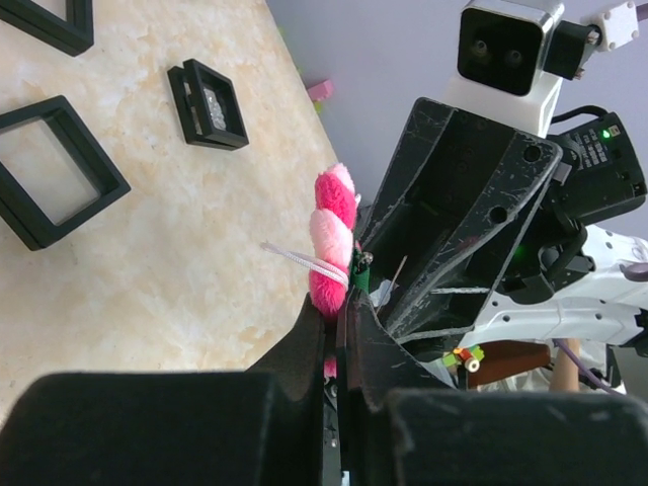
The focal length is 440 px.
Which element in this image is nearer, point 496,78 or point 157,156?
point 496,78

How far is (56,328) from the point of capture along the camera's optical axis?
25.2cm

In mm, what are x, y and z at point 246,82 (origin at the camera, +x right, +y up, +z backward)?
(-90, 187, -512)

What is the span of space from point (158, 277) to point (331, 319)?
0.238 m

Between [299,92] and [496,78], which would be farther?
[299,92]

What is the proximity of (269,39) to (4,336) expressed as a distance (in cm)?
49.9

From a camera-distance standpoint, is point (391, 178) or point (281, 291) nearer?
point (391, 178)

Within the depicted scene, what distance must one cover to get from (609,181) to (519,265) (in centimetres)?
9.1

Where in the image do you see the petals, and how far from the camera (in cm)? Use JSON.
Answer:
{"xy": [333, 239], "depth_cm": 12.6}

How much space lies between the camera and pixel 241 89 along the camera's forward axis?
0.498m

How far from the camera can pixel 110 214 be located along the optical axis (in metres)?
0.304

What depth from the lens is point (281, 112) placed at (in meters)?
0.569

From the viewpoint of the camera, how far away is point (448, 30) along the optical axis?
624 mm

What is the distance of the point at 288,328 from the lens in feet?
0.360

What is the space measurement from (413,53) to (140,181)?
48.4 centimetres

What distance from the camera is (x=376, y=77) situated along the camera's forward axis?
2.253ft

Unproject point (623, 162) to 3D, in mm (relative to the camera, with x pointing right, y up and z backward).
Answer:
(175, 47, -247)

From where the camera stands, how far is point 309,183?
0.588 metres
